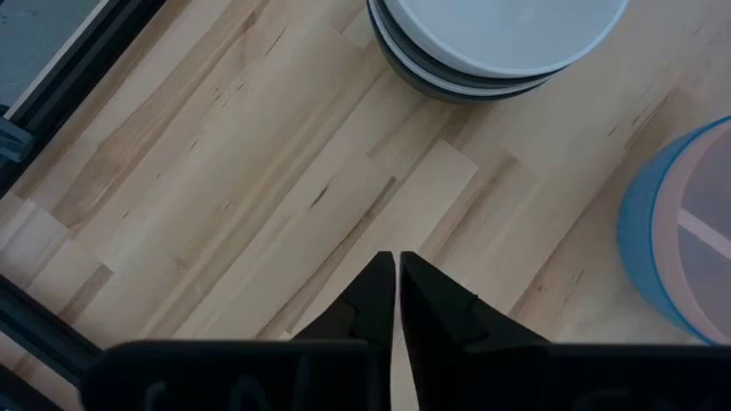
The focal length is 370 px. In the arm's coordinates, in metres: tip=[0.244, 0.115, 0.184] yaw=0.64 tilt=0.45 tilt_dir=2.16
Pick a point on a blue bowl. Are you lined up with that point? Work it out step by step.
Blue bowl: at (640, 230)
Going straight down, the gripper lands at: (376, 256)
Error right in the picture: about 0.186 m
Error up in the picture: about 0.020 m
Picture right, in the arm's axes = (cos(yaw), sin(yaw)) = (cos(0.64), sin(0.64)) = (0.802, 0.597)
Picture up, in the arm's axes = (-sin(yaw), cos(yaw)) = (-0.597, 0.802)
Move = error right * picture right + error up * picture up = 0.186 * (0.802, 0.597) + 0.020 * (-0.597, 0.802) = (0.137, 0.127) m
New position = tip + move = (0.244, 0.115) + (0.137, 0.127) = (0.381, 0.242) m
Distance to move = sqrt(0.137^2 + 0.127^2) = 0.187 m
Lined up (within 0.02 m)? 0.187 >= 0.02, so no
